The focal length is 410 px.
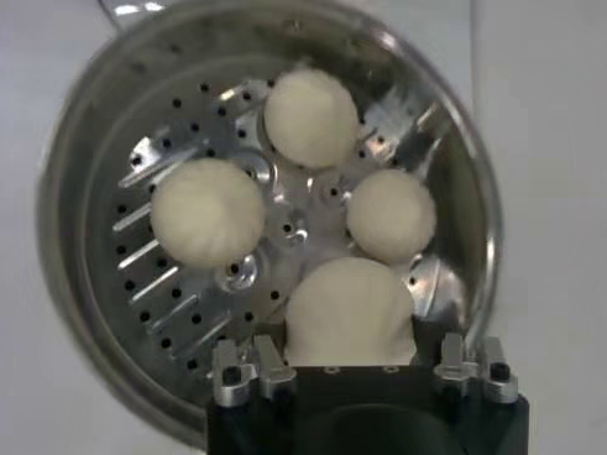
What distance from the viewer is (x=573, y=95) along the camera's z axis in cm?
46.4

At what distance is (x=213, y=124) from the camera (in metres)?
0.32

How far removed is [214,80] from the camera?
32.9 cm

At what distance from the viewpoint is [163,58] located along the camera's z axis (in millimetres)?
290

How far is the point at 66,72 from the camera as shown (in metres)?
0.45

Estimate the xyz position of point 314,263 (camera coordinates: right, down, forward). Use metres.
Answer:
(0.009, 0.029, 0.320)

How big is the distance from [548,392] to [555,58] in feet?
1.31

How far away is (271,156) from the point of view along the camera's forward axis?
1.077 feet

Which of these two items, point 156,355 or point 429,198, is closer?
point 156,355

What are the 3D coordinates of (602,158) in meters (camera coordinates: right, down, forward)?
(0.355, -0.082, 0.457)

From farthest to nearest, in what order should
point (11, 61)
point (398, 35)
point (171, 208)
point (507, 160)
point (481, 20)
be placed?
point (481, 20)
point (507, 160)
point (11, 61)
point (398, 35)
point (171, 208)

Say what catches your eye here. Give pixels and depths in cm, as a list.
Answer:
- tray (183, 309): 28.8 cm

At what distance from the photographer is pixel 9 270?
39.7cm

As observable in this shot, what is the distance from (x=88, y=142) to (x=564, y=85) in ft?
1.67

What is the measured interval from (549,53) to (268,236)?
1.458 feet

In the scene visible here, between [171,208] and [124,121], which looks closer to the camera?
[171,208]

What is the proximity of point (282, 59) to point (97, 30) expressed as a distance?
255 mm

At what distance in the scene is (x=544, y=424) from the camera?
0.42m
